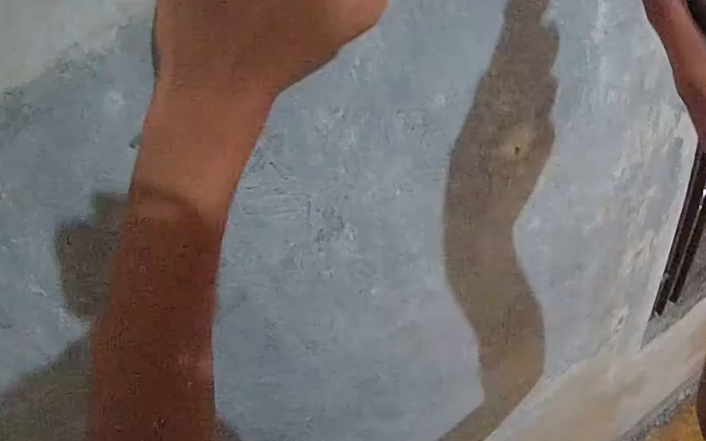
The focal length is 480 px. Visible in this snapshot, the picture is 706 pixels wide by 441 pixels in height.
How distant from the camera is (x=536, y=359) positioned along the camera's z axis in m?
0.543

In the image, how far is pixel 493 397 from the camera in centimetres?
56.1

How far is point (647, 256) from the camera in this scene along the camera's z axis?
50.6 cm

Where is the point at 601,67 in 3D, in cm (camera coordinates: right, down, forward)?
(17.7, -11.1, 29.7)

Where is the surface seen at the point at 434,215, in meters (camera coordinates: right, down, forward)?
(0.057, -0.003, 0.326)

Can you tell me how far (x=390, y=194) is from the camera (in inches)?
11.87

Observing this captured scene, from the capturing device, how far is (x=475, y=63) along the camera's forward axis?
259mm

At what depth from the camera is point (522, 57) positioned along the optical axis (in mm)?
270

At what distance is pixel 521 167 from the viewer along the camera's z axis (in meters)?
0.330

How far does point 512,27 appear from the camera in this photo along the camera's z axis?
25.3cm

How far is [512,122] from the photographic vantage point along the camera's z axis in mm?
300

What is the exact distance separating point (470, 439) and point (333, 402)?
0.308 meters

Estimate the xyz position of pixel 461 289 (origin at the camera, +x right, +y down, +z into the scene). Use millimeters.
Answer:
(90, 59, 392)
